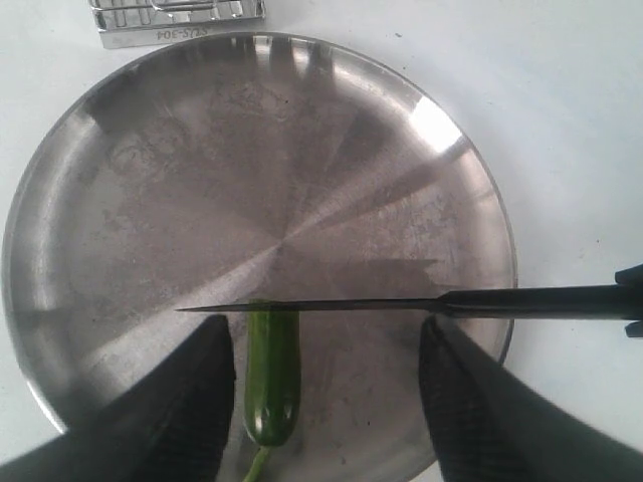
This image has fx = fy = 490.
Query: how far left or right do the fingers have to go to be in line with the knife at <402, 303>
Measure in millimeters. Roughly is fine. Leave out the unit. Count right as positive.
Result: +43
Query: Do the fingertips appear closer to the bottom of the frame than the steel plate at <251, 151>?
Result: yes
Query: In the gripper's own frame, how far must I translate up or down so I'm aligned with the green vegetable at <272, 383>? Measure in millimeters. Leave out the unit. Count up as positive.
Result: -76
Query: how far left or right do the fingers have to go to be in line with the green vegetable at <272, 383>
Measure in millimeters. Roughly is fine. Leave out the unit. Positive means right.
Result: -23
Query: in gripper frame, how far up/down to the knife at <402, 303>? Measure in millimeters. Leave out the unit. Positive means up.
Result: -67
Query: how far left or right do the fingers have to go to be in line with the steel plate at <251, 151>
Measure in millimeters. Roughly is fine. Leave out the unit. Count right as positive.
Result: -43
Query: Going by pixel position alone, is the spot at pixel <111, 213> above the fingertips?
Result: yes
